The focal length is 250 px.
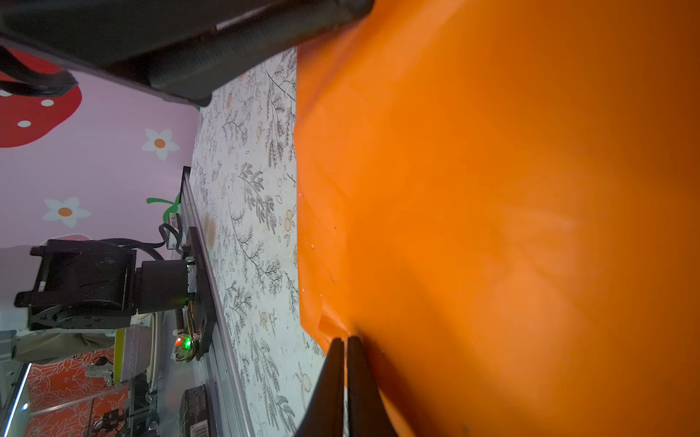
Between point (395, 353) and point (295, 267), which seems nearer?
point (395, 353)

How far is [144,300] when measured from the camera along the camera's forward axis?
289 mm

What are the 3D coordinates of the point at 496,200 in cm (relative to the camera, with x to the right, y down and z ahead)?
(3.3, -0.3, 5.3)

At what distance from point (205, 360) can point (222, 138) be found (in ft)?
0.84

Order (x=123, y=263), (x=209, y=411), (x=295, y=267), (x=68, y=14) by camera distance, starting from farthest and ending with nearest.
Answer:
(x=123, y=263)
(x=209, y=411)
(x=295, y=267)
(x=68, y=14)

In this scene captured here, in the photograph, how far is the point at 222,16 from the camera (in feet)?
0.20

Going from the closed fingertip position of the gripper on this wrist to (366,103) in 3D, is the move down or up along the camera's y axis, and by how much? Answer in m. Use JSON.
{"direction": "up", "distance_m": 0.083}

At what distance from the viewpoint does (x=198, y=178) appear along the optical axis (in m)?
0.44

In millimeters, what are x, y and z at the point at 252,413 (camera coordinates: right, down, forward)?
(-72, 145, 189)

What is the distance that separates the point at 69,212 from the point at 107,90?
0.24m

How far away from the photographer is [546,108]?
4.8 centimetres

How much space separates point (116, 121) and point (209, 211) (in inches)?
12.28

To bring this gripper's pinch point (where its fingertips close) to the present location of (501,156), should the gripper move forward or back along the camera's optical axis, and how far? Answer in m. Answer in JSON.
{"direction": "back", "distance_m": 0.042}

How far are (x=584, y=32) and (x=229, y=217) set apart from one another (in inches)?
11.29

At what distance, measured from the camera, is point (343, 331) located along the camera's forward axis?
0.368 feet

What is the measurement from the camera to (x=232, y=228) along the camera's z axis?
0.26 meters

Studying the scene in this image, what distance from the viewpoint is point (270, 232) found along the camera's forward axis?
18.7 cm

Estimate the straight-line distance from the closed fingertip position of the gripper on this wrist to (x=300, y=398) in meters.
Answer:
0.07

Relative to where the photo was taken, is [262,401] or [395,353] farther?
[262,401]

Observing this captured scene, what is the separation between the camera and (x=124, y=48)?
0.215 ft

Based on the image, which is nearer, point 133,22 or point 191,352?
point 133,22

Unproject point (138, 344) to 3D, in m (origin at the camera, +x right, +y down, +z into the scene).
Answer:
(-0.476, 0.282, 0.562)

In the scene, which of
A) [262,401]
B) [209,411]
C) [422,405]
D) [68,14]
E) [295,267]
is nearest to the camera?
[68,14]

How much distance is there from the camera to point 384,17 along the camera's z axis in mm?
69

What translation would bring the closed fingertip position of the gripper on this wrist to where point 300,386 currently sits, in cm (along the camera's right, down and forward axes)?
(-2.5, 4.2, 4.6)

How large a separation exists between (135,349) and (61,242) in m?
0.45

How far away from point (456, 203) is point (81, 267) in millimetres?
350
